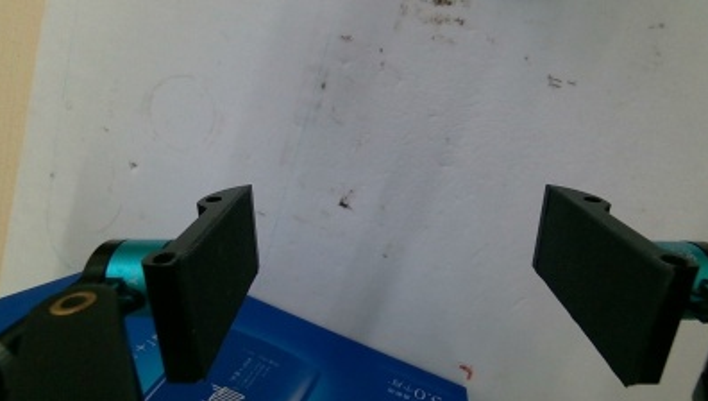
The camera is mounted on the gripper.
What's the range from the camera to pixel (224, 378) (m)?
Approx. 0.191 m.
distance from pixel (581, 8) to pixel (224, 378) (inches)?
Approx. 10.8 in.
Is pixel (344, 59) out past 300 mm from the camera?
No.
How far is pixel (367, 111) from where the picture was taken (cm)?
Approx. 24.3 cm.
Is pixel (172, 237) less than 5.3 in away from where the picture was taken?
No.
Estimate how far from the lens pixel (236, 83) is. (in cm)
Approx. 25.6 cm.
